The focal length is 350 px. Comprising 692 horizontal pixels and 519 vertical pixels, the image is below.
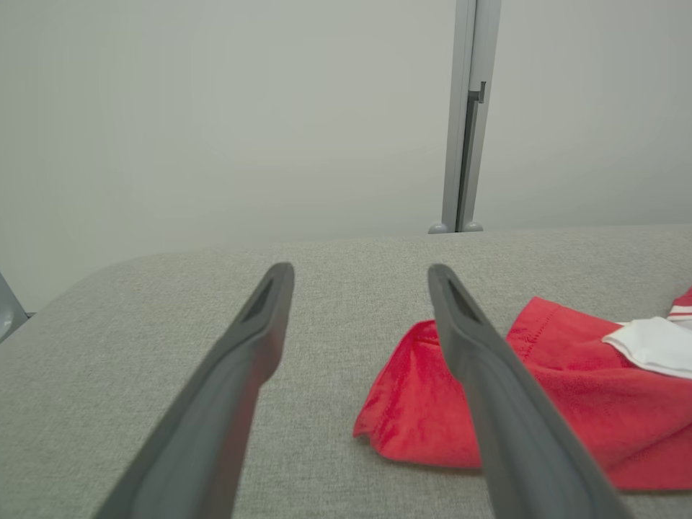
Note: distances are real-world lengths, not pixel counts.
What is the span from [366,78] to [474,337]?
0.582 metres

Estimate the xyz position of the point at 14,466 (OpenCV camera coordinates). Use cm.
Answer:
(-19.3, 12.0, 20.8)

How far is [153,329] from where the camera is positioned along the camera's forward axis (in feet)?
0.992

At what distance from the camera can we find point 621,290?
277mm

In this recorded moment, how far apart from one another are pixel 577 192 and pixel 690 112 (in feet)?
0.758

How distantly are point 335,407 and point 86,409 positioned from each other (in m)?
0.166

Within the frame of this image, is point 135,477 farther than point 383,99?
No

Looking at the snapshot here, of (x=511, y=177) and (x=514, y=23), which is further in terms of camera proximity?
(x=511, y=177)

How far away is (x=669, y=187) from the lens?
63.4 centimetres

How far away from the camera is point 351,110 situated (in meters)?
0.593

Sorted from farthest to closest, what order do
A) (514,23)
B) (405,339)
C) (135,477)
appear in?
(514,23)
(405,339)
(135,477)

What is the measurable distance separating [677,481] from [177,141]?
729mm

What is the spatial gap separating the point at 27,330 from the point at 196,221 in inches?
15.73

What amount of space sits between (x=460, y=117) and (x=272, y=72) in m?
0.325

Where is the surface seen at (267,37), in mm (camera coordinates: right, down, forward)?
(-123, -345, 540)

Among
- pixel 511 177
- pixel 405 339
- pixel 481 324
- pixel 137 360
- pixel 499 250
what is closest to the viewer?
pixel 481 324

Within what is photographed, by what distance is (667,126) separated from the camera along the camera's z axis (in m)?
0.575

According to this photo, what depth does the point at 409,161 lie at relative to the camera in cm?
63.6

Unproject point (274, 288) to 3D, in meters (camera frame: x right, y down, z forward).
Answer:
(-0.019, 0.008, 0.095)

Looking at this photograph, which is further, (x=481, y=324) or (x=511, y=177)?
(x=511, y=177)

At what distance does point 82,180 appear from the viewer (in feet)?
2.197

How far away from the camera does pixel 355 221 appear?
2.302 feet

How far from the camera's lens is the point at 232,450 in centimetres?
6.5
